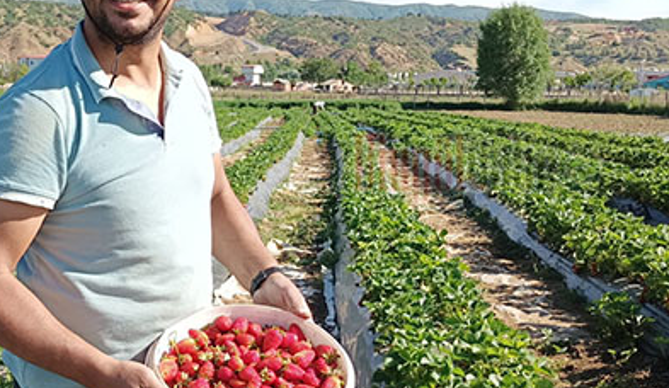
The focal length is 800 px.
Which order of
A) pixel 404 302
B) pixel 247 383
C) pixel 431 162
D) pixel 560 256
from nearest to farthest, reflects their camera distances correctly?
pixel 247 383 < pixel 404 302 < pixel 560 256 < pixel 431 162

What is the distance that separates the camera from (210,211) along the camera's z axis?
2313 mm

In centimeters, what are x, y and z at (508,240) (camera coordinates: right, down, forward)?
(228, 63, 1099)

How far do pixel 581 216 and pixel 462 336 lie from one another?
5.13 meters

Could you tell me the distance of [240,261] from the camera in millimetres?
2589

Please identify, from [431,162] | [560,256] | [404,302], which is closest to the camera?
[404,302]

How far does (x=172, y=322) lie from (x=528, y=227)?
29.4 ft

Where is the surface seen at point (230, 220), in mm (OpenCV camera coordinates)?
(-336, 85, 2553)

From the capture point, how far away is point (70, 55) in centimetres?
186

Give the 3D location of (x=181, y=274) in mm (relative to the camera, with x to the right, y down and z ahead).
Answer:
(-402, 212, 2057)

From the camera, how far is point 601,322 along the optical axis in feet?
23.2

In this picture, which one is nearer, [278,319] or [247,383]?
[247,383]

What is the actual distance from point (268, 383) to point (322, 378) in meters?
0.17

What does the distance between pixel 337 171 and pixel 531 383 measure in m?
13.7

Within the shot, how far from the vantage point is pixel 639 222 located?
8893mm

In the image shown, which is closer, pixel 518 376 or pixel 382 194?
pixel 518 376

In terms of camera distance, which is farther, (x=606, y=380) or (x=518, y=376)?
(x=606, y=380)

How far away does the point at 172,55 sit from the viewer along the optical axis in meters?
2.25

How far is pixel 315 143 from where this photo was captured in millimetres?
28785

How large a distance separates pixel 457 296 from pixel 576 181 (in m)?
8.61

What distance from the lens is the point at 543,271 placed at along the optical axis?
930 cm

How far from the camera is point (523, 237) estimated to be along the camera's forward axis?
35.2ft

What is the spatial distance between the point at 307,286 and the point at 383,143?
19886 millimetres
